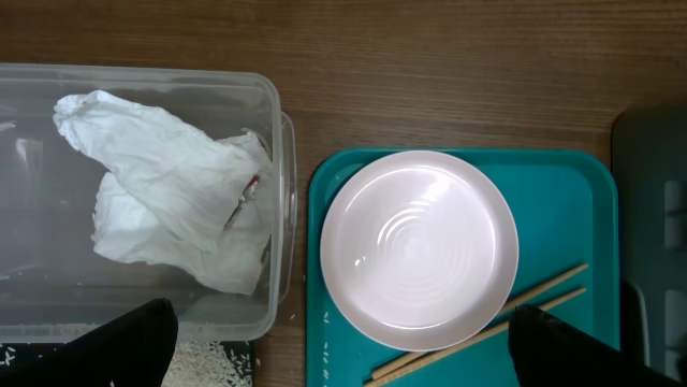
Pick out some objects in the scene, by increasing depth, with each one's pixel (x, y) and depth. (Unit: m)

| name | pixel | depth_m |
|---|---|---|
| white cloth | [152, 206] | 0.289 |
| small metal utensil | [248, 194] | 0.316 |
| clear plastic container | [54, 288] | 0.330 |
| wooden chopstick | [398, 362] | 0.339 |
| wooden chopstick | [414, 366] | 0.339 |
| white plate | [420, 249] | 0.342 |
| teal tray | [563, 204] | 0.352 |

